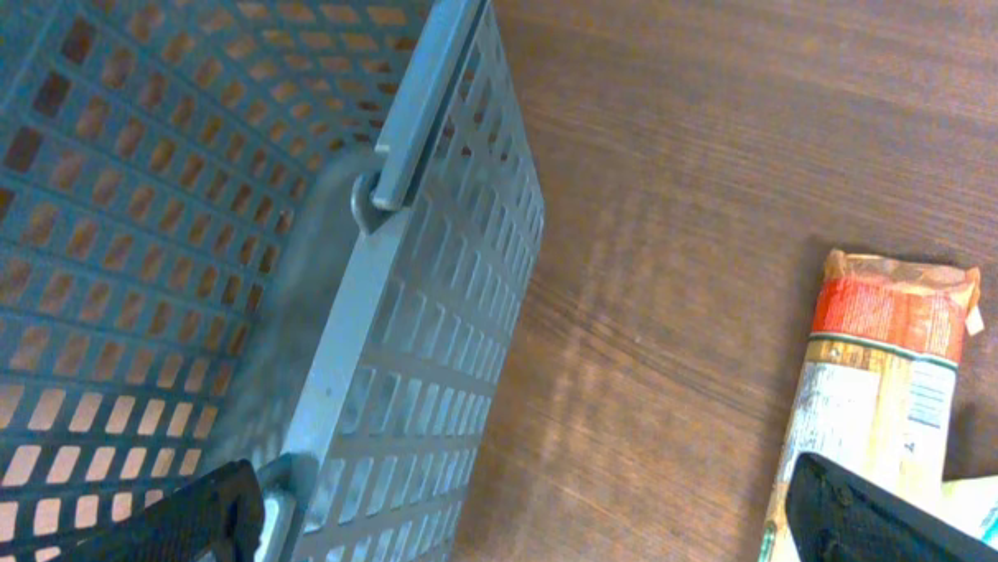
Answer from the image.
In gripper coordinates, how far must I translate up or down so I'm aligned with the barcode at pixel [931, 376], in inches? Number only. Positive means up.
-4.6
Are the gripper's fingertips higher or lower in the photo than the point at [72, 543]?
Higher.
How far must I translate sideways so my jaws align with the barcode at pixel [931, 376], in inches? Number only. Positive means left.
-9.8
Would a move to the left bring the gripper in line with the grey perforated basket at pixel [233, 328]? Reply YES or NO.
YES.
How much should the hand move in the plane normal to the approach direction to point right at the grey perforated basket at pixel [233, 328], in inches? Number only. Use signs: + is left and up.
[9.8, -5.8]
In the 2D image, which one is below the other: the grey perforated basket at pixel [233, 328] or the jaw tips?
The jaw tips.
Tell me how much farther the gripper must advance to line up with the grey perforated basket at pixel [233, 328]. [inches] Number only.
12.5
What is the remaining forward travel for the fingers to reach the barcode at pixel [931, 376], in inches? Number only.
8.0
